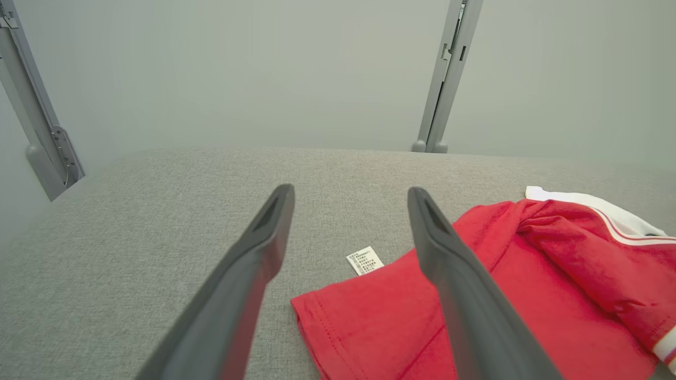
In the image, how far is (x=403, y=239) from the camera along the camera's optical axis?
27.4 centimetres

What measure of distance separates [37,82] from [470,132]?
3.663 feet

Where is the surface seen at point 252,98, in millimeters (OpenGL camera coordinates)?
(-215, 233, -717)

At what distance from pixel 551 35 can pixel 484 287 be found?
886 millimetres

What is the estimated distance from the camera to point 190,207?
11.65 inches

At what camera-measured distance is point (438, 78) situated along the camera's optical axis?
2.393 feet

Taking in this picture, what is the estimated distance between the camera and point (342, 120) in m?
0.772

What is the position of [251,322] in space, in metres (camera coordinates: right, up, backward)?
(-0.021, -0.032, -0.070)

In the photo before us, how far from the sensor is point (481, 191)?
35.9cm

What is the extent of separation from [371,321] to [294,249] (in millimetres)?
96

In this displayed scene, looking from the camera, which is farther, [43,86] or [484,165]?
[43,86]

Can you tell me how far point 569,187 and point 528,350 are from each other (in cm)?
44.7

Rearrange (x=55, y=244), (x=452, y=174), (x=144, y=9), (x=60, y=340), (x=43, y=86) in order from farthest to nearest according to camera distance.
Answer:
1. (x=43, y=86)
2. (x=144, y=9)
3. (x=452, y=174)
4. (x=55, y=244)
5. (x=60, y=340)

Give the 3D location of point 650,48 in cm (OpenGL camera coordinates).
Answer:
(84.2, 38.2, -69.5)

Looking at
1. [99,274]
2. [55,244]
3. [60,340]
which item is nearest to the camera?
[60,340]

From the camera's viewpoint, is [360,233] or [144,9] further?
[144,9]

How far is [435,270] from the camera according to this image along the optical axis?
0.081m

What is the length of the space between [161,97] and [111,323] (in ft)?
2.159

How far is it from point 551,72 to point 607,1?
0.194 meters

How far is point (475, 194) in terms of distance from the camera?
350 mm

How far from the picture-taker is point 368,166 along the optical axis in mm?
397

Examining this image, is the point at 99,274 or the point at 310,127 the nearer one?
the point at 99,274

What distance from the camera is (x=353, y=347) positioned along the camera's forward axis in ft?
0.578
